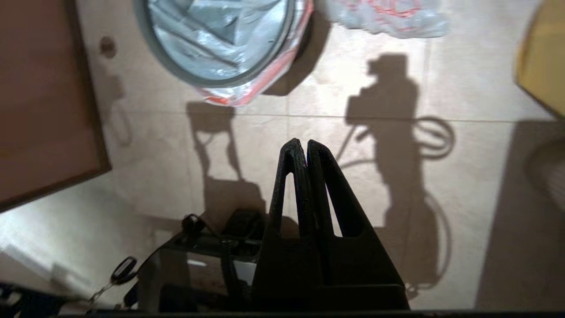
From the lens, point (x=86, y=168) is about 34.2in away.
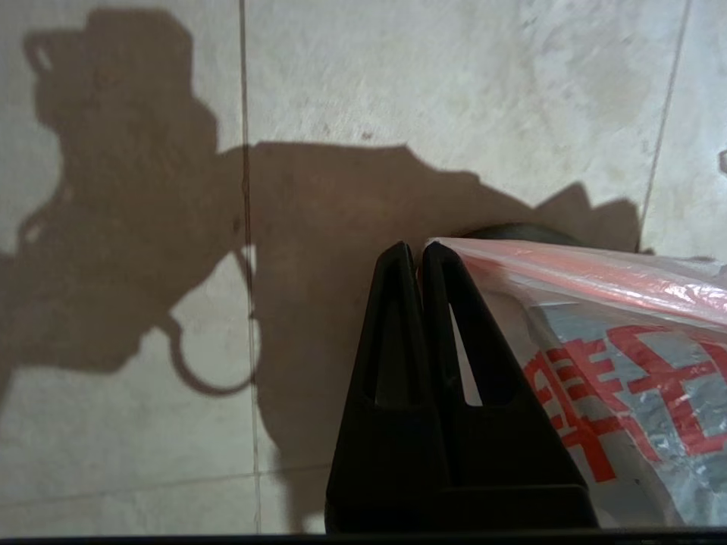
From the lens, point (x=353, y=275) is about 14.3in away.
